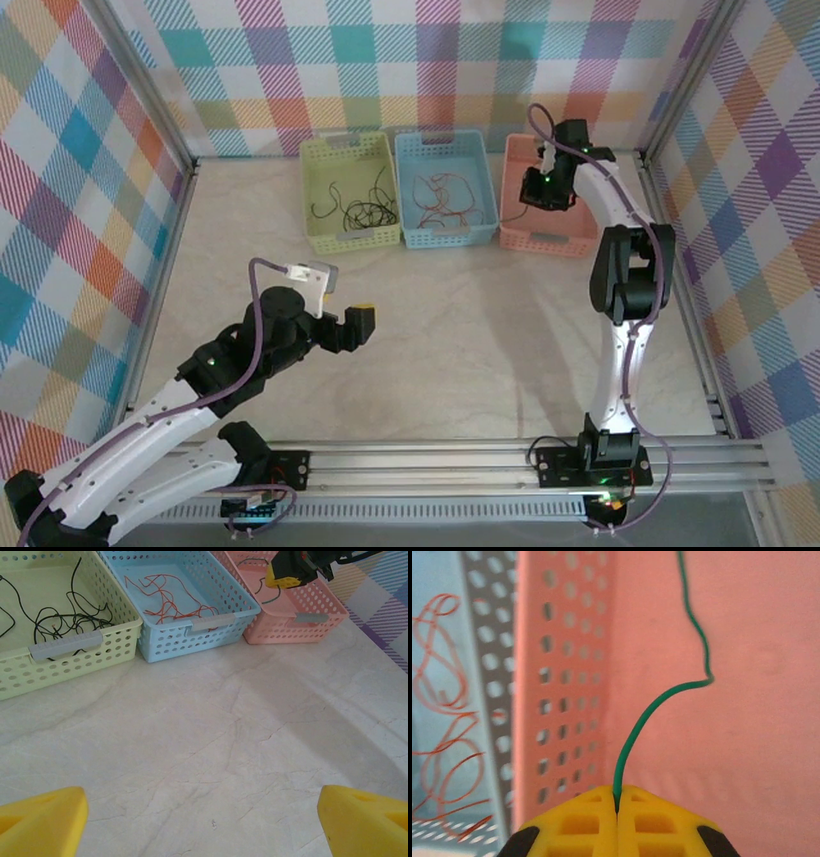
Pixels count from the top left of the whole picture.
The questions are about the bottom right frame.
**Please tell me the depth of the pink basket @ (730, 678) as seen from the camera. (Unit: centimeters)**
Estimated at 15 centimeters.

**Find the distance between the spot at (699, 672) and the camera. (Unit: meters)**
The camera is 0.15 meters from the spot at (699, 672).

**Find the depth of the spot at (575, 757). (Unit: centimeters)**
Approximately 15 centimeters.

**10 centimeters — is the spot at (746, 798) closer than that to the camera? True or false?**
false

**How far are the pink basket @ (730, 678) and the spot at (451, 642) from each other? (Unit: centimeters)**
approx 24 centimeters

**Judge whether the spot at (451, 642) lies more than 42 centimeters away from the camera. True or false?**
false

